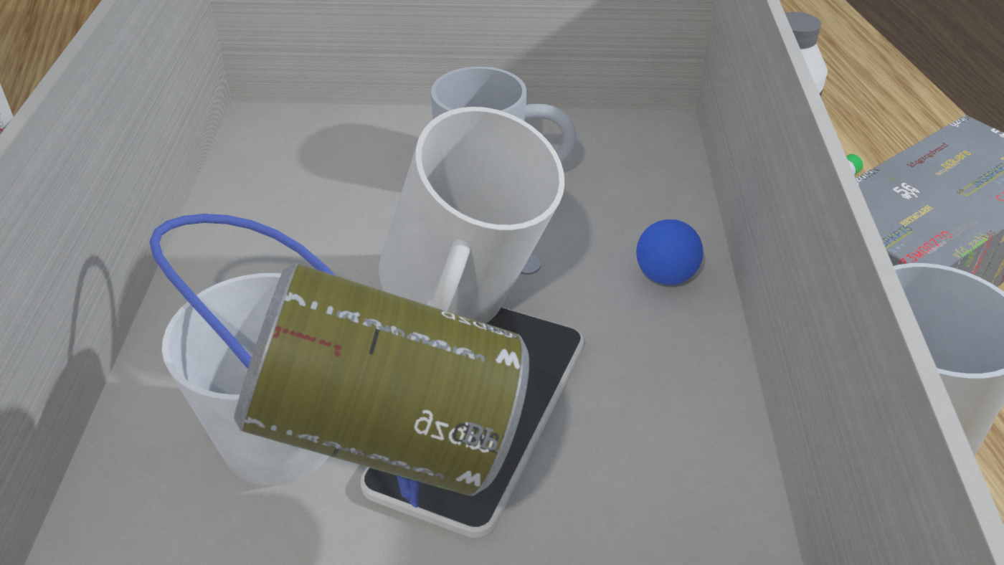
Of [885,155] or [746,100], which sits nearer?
[746,100]

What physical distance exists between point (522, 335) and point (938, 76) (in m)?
2.45

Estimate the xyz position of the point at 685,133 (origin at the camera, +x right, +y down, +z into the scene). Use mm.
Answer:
(147, -120, 760)

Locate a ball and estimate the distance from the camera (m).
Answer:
(669, 252), 0.596 m

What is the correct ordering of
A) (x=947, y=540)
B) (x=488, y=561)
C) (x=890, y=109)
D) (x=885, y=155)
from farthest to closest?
(x=890, y=109) → (x=885, y=155) → (x=488, y=561) → (x=947, y=540)

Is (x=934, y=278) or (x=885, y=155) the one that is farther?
(x=885, y=155)

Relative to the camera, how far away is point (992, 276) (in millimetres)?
608

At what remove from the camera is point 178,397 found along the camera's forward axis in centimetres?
55.0

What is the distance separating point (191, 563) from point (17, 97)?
0.51 meters

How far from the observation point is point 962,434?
1.051 feet

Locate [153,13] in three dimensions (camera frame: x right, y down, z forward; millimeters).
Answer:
(-227, -175, 618)

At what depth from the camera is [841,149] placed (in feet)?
1.47

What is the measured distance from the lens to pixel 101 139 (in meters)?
0.55

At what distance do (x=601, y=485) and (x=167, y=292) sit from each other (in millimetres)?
309

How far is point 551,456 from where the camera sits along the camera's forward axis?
20.48 inches

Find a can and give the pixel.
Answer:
(384, 382)

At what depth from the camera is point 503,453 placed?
38.9 cm

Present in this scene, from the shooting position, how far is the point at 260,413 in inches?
14.77

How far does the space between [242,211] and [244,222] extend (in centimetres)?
16.7
